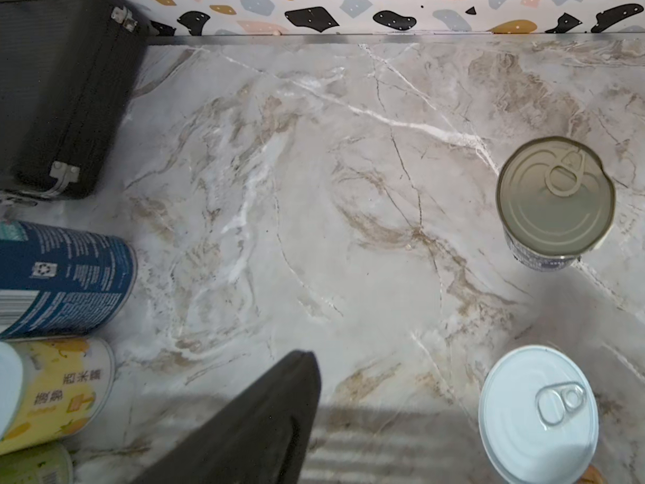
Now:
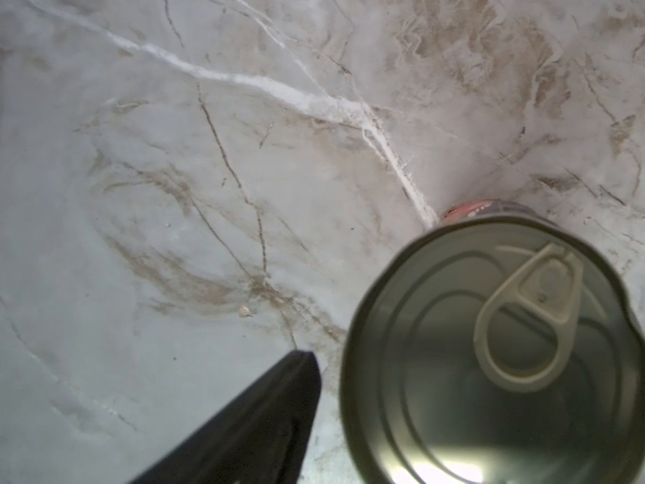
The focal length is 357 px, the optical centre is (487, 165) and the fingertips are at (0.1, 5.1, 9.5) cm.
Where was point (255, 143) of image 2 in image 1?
[419, 157]
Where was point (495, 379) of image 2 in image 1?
[553, 191]
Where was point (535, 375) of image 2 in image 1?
[568, 191]
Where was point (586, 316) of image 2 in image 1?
[590, 170]
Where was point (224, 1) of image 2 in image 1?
[406, 89]
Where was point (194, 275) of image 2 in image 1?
[382, 226]
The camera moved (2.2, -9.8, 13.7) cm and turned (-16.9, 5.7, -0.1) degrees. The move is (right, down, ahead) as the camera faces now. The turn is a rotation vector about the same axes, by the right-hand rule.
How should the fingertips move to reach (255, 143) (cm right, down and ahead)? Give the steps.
Match in image 1: (419, 157)
Lens distortion: small
Without the rotation = (419, 157) rotated by (16.9, -5.7, 0.1) degrees = (377, 46)
Shift in x = 377 - 255 = 122 px
Pixels from centre = 377 - 487 = -110 px
Depth = (focal length * move right - pixels from centre * move ahead) / shift = (357 * 2.2 - (-110) * 13.7) / 122 = (785.4 - (-1507)) / 122 = 2292.4 / 122 = 18.8 cm
Right of the camera = (x - centre x) * depth / focal length = (255 - 487) * 18.8 / 357 = -12.2 cm
Down from the camera = (y - centre y) * depth / focal length = (143 - 165) * 18.8 / 357 = -1.2 cm
From the fingertips = (right, down, depth) - fingertips = (-12.2, -1.2, 18.8) - (0.1, 5.1, 9.5) = (-12.3, -6.3, 9.3) cm
If I closed now, would that point be between the fingertips? no
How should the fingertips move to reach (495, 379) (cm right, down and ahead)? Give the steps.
Match in image 1: (553, 191)
Lens distortion: small
Without the rotation = (553, 191) rotated by (16.9, -5.7, 0.1) degrees = (518, 85)
Shift in y = 85 - 379 = -294 px
Pixels from centre = 85 - 165 = -80 px
Depth = (focal length * move down - pixels from centre * move ahead) / shift = (357 * (-9.8) - (-80) * 13.7) / (-294) = (-3498.6 - (-1096)) / (-294) = -2402.6 / (-294) = 8.2 cm
Right of the camera ≈ 0.2 cm
Down from the camera ≈ 4.6 cm
From the fingertips = (right, down, depth) - fingertips = (0.2, 4.6, 8.2) - (0.1, 5.1, 9.5) = (0.1, -0.5, -1.3) cm
If I closed now, would that point be between the fingertips? maybe
